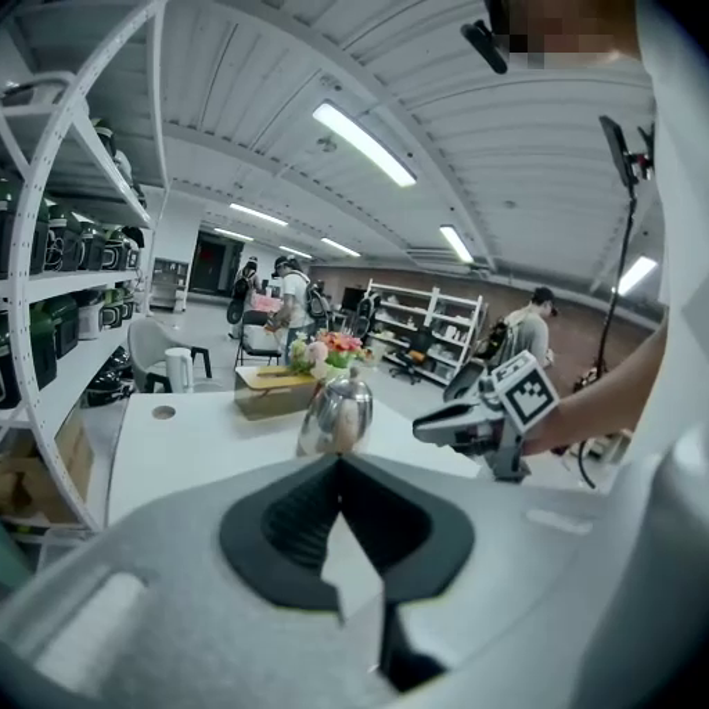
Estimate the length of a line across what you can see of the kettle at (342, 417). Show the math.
Physical size ≈ 13.5 cm
Opposite edges: (309, 404), (369, 428)
Apparent size = √((369 − 309)² + (428 − 404)²) = 65 px
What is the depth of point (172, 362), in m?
0.898
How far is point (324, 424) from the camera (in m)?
0.394
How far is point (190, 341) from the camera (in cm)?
300.4
